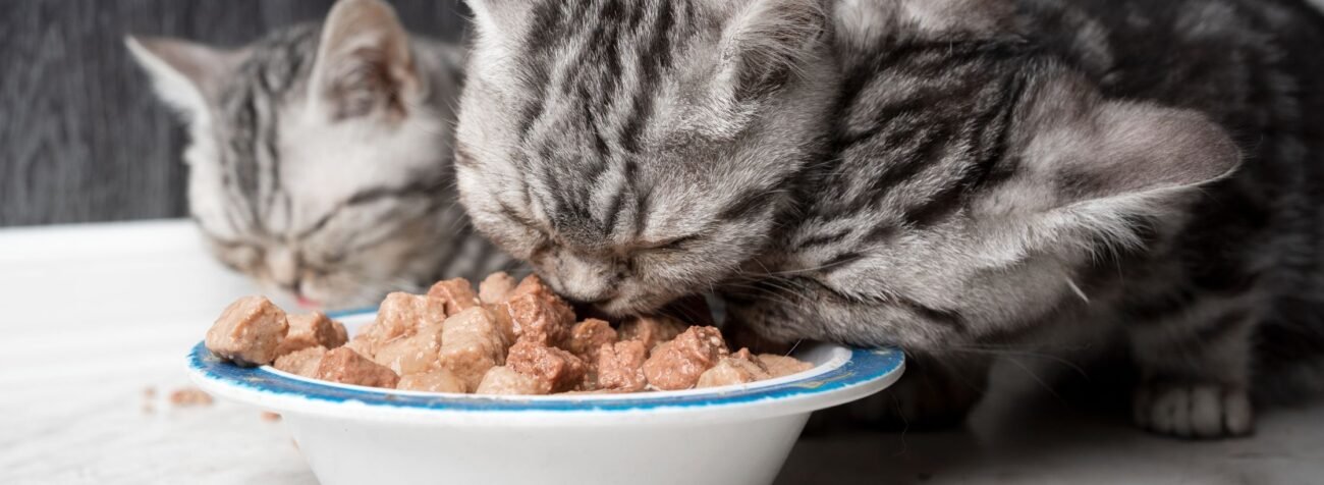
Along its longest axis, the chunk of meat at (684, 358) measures 18 millimetres.
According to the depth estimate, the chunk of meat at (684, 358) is 336 millimetres from the camera.
